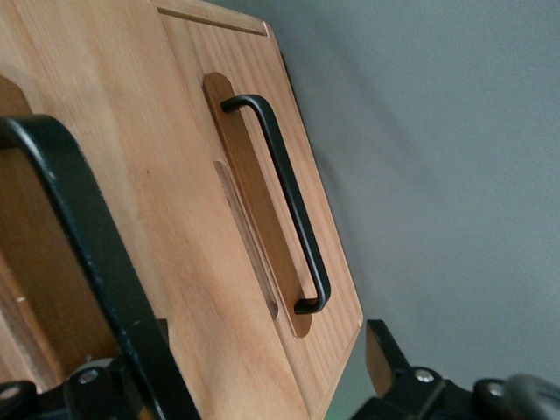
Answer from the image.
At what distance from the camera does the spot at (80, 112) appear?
In camera coordinates, the spot at (80, 112) has a depth of 0.134 metres.
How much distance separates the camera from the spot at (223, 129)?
The spot at (223, 129) is at a depth of 0.224 metres.
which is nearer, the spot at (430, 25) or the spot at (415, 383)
Comparing the spot at (430, 25) with the spot at (415, 383), the nearer to the camera is the spot at (415, 383).
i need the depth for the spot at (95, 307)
The depth of the spot at (95, 307) is 0.128 metres.
